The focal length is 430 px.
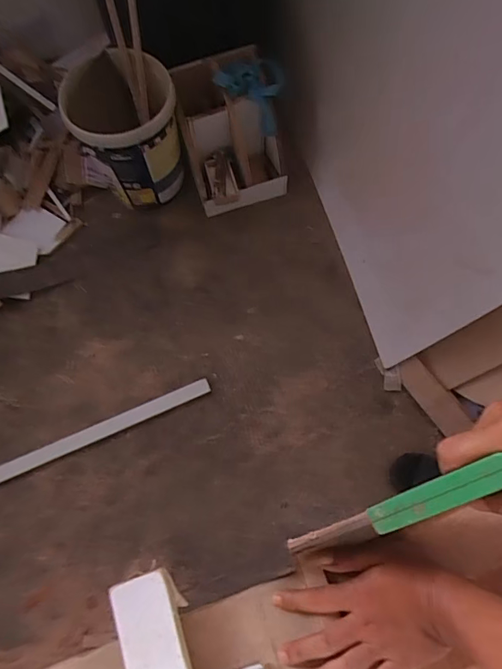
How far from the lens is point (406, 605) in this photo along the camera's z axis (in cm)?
40.5

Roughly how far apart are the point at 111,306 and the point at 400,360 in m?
0.870

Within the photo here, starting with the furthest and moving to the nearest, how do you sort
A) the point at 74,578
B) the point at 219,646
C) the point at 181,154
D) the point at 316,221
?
1. the point at 316,221
2. the point at 181,154
3. the point at 74,578
4. the point at 219,646

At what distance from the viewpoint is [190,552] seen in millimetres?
1110

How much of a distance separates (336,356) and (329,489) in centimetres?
37.0

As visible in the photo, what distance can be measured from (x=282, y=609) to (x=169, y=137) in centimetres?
113.4

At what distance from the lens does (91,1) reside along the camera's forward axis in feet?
4.445

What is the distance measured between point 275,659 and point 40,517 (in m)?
0.940

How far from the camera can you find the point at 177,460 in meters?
1.199

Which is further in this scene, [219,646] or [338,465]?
[338,465]

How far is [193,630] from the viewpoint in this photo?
17.36 inches

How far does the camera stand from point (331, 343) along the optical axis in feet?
4.242

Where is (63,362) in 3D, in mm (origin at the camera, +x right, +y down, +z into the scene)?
(-554, 81, 1286)

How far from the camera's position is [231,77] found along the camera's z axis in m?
1.190

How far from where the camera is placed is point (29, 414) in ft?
4.042

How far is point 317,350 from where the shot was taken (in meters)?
1.289

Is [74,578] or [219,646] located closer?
[219,646]

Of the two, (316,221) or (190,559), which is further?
(316,221)

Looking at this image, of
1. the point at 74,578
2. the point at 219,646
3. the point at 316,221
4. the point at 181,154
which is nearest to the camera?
the point at 219,646

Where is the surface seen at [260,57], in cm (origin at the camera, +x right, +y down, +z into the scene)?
(2.5, -76.8, 120.6)

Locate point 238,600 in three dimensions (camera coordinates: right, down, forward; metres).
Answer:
(-0.013, 0.273, 0.447)

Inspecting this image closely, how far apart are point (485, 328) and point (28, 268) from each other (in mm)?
1299

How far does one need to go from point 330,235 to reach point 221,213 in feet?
1.201
